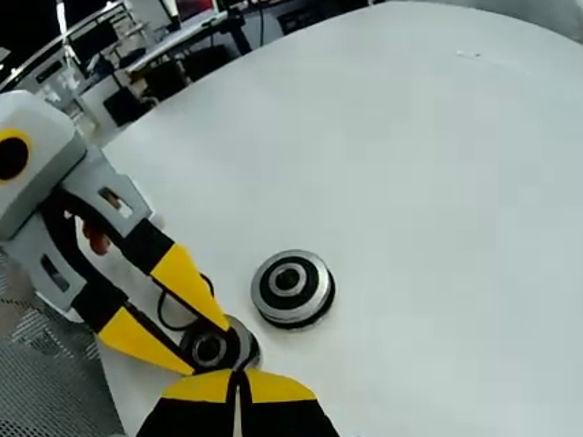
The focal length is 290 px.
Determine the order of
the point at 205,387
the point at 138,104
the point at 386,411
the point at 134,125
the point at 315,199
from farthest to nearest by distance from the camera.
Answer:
the point at 138,104, the point at 134,125, the point at 315,199, the point at 386,411, the point at 205,387

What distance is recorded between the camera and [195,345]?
131 mm

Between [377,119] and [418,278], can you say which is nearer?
[418,278]

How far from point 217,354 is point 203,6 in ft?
2.369

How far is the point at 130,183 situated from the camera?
138mm

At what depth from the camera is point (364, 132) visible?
247 mm

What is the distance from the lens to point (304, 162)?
0.238 meters

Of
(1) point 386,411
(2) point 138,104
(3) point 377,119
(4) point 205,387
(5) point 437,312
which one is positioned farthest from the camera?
(2) point 138,104

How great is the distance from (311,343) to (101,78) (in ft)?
12.340

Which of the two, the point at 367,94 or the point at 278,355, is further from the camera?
the point at 367,94

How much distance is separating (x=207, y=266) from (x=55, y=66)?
523.7 cm

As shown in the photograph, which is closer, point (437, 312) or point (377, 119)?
point (437, 312)

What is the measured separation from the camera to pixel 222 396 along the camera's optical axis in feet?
0.255

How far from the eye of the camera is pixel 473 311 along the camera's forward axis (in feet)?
0.408

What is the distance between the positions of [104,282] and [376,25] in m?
0.674

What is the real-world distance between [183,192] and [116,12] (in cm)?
512.4

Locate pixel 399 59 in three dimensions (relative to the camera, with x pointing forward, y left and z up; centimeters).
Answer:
(35.1, -16.6, 22.6)

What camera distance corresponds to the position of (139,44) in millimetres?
3145

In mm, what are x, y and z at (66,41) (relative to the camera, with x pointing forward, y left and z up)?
(2905, 3425, 2969)

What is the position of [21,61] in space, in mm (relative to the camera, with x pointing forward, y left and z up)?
(2548, 4155, 2670)

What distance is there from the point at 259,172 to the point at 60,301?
18.4 centimetres

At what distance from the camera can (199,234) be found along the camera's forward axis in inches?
8.42

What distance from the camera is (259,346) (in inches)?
5.52
